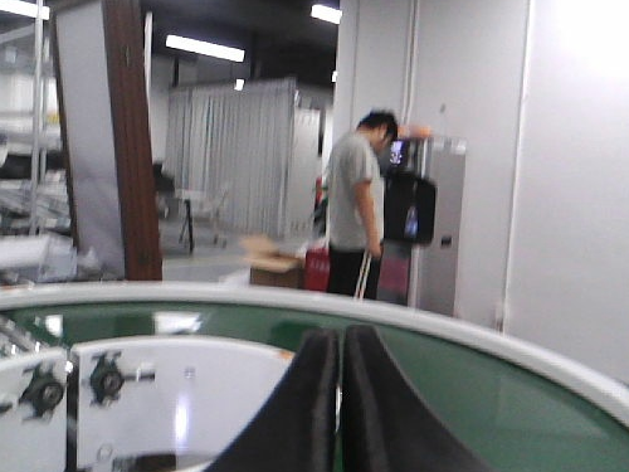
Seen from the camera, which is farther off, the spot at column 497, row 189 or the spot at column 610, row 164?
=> The spot at column 497, row 189
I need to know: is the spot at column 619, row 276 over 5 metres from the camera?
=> No
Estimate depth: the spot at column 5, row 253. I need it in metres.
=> 2.0 metres
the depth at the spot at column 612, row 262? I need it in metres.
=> 3.2 metres
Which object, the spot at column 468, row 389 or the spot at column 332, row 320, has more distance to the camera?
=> The spot at column 332, row 320
